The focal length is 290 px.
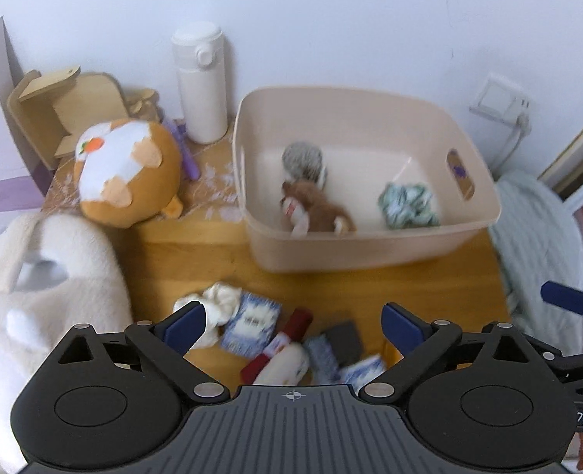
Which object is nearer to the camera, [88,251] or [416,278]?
[88,251]

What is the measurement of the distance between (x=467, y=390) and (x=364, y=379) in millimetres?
233

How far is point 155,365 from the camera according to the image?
68 millimetres

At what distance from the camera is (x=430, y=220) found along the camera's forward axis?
34.0 cm

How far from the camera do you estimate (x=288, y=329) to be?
28.2 cm

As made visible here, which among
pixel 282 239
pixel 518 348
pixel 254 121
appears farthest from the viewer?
pixel 254 121

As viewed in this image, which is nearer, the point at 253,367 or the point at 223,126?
the point at 253,367

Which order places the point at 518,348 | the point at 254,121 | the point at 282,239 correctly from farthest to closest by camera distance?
1. the point at 254,121
2. the point at 282,239
3. the point at 518,348

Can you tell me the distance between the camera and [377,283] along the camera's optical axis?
13.25 inches

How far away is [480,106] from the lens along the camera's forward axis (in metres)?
0.341

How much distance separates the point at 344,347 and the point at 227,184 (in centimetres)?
25.5

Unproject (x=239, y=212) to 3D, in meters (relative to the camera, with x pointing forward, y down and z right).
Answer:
(0.367, -0.031, -0.067)

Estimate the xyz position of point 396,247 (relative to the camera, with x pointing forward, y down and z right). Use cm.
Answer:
(27.5, 1.0, 10.4)

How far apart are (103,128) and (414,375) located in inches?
16.00

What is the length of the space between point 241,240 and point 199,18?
0.297 meters

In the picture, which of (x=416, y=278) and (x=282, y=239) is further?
(x=416, y=278)

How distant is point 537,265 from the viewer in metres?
0.341

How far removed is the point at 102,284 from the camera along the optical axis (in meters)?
0.226

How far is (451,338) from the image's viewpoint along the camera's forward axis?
79 millimetres

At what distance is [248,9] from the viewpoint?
275 millimetres

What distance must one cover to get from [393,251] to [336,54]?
0.922ft

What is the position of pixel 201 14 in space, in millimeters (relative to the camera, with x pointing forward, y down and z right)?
(270, -281, -115)

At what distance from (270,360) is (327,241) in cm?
12.6
